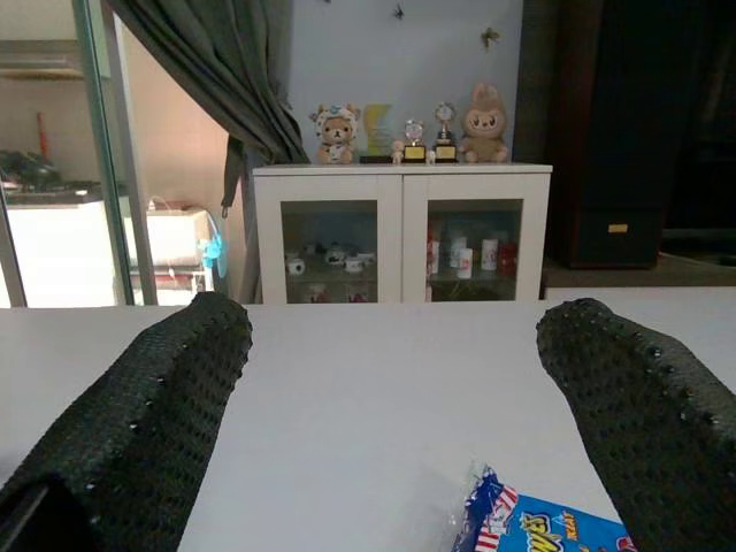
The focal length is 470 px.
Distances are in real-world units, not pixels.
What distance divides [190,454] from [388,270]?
1.06 metres

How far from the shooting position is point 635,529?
0.07m

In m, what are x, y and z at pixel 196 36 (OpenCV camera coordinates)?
(-0.444, -0.608, 1.209)

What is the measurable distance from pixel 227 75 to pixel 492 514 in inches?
50.23

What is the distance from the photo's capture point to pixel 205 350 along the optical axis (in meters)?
0.08

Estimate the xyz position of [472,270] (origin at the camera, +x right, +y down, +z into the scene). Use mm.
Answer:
(260, 1, 1156)

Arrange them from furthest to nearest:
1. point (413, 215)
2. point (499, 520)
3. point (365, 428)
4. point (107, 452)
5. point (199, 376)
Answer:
point (413, 215), point (365, 428), point (499, 520), point (199, 376), point (107, 452)

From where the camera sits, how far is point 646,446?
71 millimetres

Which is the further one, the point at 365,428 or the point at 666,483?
the point at 365,428

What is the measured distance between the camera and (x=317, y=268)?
1.14 meters

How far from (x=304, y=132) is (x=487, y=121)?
512 millimetres

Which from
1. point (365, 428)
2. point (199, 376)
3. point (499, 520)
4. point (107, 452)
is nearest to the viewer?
point (107, 452)

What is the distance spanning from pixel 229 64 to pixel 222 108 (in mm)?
116

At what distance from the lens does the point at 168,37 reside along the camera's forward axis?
1.22 metres

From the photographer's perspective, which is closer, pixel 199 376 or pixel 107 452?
pixel 107 452

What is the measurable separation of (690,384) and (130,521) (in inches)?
3.10

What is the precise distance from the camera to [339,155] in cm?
127.5

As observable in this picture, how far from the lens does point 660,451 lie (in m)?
0.07

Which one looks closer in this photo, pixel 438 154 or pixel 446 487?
pixel 446 487

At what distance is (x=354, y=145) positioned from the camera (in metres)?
1.29

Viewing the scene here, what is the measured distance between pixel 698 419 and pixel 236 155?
1432 mm

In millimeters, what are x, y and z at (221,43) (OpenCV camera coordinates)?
(-387, -604, 1236)

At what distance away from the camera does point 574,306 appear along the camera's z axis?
3.71 inches
